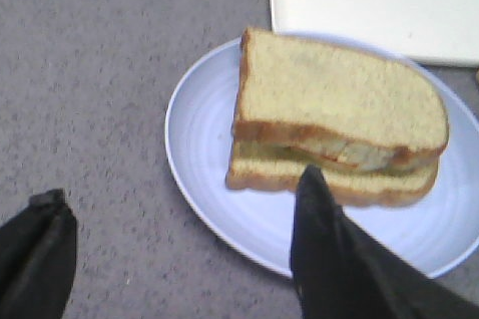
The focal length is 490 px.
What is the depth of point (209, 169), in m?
0.343
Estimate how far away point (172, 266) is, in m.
0.303
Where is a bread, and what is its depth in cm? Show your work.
Pixel: (350, 106)
Endpoints: (239, 85), (448, 131)
Size in pixels = sqrt((448 - 239)**2 + (131 - 85)**2) = 214 px
Physical size ~ 13.8 cm
Depth = focal length * physical size / size in pixels = 490 * 13.8 / 214 = 31.6 cm
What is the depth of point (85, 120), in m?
0.377
